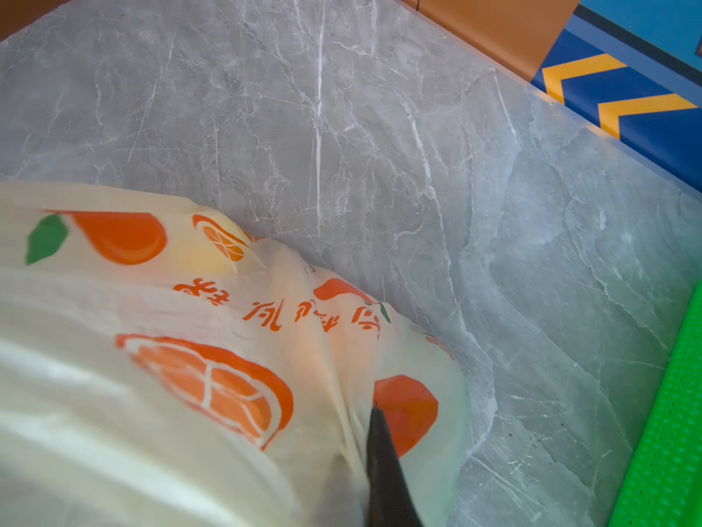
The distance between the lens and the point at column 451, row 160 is 34.3 centimeters.
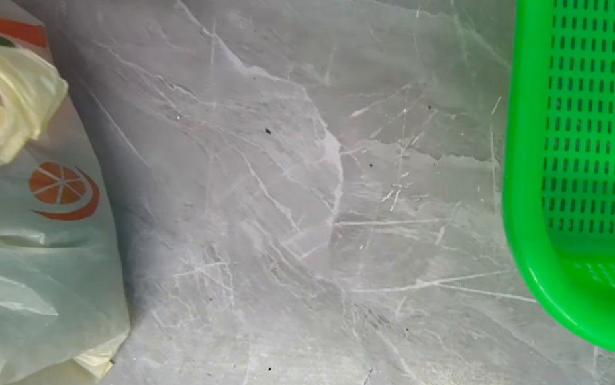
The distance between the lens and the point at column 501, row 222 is 25.9 centimeters.
